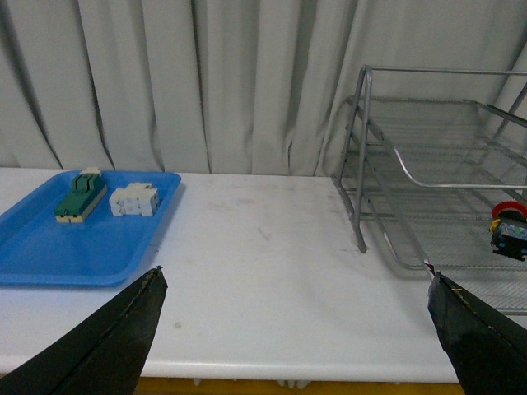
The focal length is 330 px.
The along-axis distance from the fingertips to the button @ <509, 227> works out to 22.4cm.
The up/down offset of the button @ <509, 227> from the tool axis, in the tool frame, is 13.7cm down.
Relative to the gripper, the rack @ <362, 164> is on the right.
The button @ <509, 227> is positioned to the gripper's right.
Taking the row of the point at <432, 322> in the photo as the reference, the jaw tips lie above it.
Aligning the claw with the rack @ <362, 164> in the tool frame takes 14.8cm right and 13.6cm down.
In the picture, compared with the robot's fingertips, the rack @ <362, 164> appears higher.
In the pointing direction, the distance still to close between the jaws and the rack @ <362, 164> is 39.7cm.
